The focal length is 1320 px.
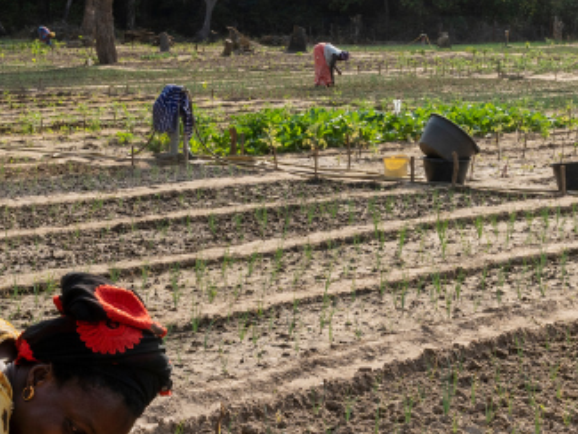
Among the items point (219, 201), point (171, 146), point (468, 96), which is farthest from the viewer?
point (468, 96)

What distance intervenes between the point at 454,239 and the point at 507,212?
34.8 inches

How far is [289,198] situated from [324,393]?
4.60m

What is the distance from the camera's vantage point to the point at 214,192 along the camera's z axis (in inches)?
383

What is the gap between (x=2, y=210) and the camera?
8716 mm

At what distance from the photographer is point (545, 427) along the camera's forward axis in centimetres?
461

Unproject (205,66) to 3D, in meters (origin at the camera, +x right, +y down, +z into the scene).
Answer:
(-1.67, -3.00, 27.24)

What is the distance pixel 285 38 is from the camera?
43293 mm

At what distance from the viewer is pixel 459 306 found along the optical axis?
621cm

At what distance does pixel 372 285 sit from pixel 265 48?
30.5 metres

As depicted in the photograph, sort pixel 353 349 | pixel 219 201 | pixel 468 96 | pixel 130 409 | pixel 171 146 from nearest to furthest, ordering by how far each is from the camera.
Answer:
1. pixel 130 409
2. pixel 353 349
3. pixel 219 201
4. pixel 171 146
5. pixel 468 96

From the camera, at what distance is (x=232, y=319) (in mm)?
5971

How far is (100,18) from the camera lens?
1086 inches

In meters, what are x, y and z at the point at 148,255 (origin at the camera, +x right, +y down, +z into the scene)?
(-0.77, 0.22, 7.37)

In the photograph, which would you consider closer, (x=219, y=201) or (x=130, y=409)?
(x=130, y=409)

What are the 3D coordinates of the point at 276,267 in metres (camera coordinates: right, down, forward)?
(-0.06, 0.27, 7.06)

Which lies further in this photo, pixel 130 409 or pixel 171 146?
pixel 171 146

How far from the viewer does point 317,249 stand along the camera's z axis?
761 cm

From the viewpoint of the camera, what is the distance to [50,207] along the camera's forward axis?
8.90m

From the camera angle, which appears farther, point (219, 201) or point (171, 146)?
point (171, 146)

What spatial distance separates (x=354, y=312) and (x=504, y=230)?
2445 millimetres

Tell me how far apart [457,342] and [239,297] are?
1284 millimetres

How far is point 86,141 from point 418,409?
872cm
